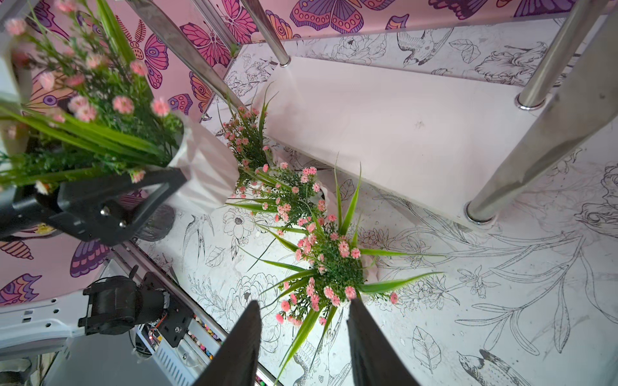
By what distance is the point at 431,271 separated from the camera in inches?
12.72

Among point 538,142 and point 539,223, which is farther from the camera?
point 539,223

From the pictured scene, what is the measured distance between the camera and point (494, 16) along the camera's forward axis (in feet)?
1.401

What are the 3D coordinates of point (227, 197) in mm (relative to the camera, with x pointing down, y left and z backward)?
(9, 89, -257)

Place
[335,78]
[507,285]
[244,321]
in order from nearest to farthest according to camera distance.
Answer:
[244,321]
[507,285]
[335,78]

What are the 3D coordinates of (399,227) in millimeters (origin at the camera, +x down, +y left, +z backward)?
(59, -161, -361)

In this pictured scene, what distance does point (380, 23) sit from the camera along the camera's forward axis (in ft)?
1.782

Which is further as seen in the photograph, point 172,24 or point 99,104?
point 172,24

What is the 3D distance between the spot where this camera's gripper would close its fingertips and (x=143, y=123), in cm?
18.7

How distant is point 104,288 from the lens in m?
0.406

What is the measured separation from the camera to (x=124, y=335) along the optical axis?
52.8 cm

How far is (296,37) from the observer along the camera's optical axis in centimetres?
67.7

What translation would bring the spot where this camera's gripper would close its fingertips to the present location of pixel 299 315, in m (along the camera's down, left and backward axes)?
(0.073, 0.005, -0.135)

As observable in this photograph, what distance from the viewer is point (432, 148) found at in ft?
1.047

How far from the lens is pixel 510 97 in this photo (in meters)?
0.299

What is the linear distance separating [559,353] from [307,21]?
30.87 inches

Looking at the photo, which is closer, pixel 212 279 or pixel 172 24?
pixel 172 24

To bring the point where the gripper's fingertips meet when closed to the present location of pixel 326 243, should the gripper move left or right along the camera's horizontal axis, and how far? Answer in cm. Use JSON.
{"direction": "right", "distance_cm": 2.5}

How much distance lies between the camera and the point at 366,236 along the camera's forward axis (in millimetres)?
378

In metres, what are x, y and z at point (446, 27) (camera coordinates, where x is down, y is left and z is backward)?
(-0.325, -0.310, -0.466)

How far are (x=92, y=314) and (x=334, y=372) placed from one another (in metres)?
0.422

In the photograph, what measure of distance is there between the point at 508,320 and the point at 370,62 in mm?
505

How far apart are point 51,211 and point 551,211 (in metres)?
0.537

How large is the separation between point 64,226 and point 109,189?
4.9cm

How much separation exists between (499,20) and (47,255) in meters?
1.159

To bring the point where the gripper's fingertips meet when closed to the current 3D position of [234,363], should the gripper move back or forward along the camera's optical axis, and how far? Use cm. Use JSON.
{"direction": "back", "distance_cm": 3.2}

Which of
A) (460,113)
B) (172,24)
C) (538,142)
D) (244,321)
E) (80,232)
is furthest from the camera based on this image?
(172,24)
